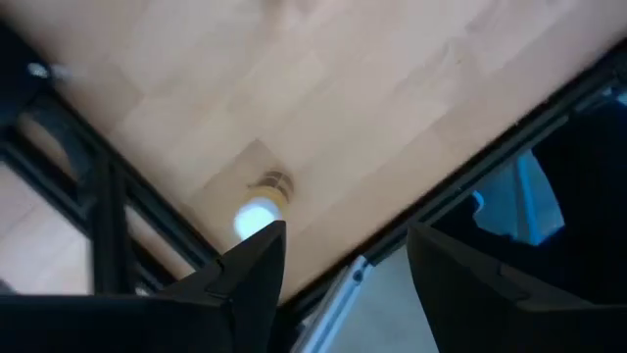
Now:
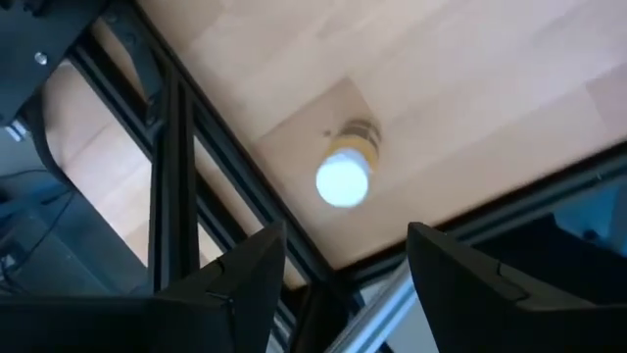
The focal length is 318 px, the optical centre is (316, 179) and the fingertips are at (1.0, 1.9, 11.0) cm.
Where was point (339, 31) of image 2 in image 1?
[247, 103]
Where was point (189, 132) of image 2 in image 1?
[122, 204]
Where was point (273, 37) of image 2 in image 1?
[192, 113]
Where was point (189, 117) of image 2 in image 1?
[121, 190]
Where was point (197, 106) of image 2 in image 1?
[128, 179]
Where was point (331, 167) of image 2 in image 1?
[244, 215]
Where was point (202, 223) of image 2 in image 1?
[139, 282]
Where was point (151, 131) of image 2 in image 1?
[84, 208]
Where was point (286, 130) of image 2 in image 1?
[212, 189]
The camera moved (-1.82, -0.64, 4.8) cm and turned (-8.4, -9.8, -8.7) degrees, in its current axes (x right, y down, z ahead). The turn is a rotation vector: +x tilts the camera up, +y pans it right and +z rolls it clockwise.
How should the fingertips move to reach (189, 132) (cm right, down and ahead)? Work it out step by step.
In image 1: (122, 204)
Lens distortion: small
Corrected for the turn = (122, 204) rotated by (8.4, 9.8, 8.7) degrees = (191, 134)
Parallax in x = 191 - 189 = 2 px, too small to triangulate
Depth ≈ 22.9 cm
Right of the camera = (x - centre x) × depth / focal length = (189 - 316) × 22.9 / 318 = -9.1 cm
Down from the camera = (y - centre y) × depth / focal length = (132 - 179) × 22.9 / 318 = -3.4 cm
Offset = (right, down, depth) - fingertips = (-9.1, -3.4, 22.9) - (1.0, 1.9, 11.0) = (-10.1, -5.3, 11.9) cm
Between the fingers? no
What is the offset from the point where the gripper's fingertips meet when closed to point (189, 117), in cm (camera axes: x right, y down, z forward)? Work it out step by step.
In image 1: (121, 190)
Lens distortion: small
Corrected for the turn = (121, 190) rotated by (8.4, 9.8, 8.7) degrees = (191, 121)
Parallax in y = 121 - 117 = 4 px, too small to triangulate
Depth ≈ 23.7 cm
Right of the camera = (x - centre x) × depth / focal length = (189 - 316) × 23.7 / 318 = -9.5 cm
Down from the camera = (y - centre y) × depth / focal length = (117 - 179) × 23.7 / 318 = -4.6 cm
Offset = (right, down, depth) - fingertips = (-9.5, -4.6, 23.7) - (1.0, 1.9, 11.0) = (-10.5, -6.5, 12.7) cm
Between the fingers? no
